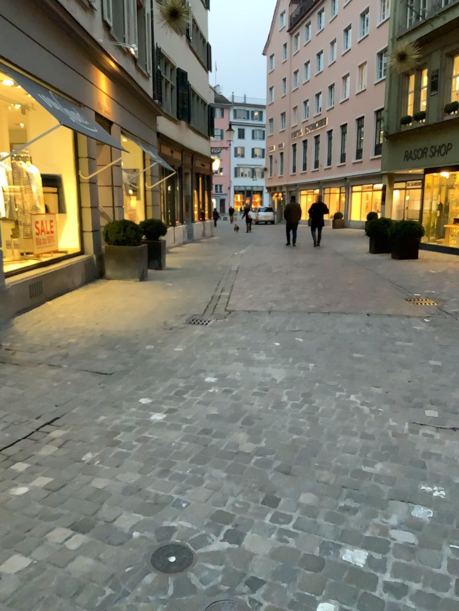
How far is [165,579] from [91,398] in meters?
1.88

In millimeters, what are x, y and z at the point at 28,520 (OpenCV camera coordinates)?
(-838, 930, 2131)

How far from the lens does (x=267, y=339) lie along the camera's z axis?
4.93 metres

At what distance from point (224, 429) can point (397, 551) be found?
125 cm

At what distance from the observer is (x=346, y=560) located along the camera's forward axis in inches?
74.8

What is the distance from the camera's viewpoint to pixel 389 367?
4.15 metres

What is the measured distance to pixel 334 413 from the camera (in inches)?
128

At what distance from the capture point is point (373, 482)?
2438 millimetres

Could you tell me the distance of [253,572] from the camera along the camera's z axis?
183cm

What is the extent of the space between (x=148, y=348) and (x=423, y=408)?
239 cm

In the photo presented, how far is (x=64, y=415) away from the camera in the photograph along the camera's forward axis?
3230 mm

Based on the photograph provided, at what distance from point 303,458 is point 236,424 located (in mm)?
529

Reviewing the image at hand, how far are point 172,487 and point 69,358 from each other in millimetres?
2285

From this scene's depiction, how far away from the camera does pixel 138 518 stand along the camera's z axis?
7.00 ft

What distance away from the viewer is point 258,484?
2408mm

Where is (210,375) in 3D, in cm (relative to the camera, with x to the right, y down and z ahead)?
(-14, 59, 394)

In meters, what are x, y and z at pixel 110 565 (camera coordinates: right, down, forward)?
(-0.43, 0.97, 1.85)

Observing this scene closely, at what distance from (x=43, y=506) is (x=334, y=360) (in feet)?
8.93
